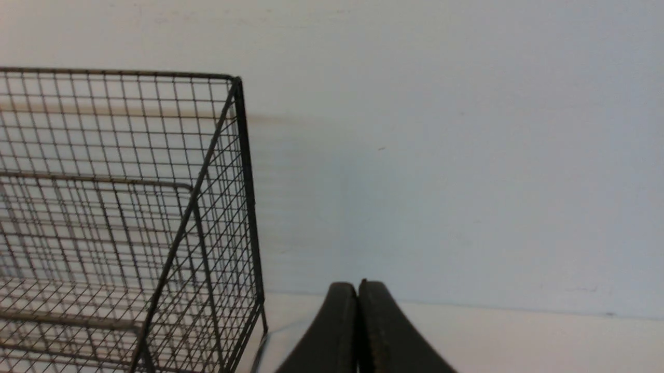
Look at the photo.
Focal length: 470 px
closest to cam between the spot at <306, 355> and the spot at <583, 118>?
The spot at <306, 355> is the nearer one.
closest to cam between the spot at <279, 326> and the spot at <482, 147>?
The spot at <482, 147> is the nearer one.
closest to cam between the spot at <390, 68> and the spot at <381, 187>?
The spot at <390, 68> is the nearer one.
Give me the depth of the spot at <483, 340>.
Approximately 449 mm.
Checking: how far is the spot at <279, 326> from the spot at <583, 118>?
roughly 327 mm
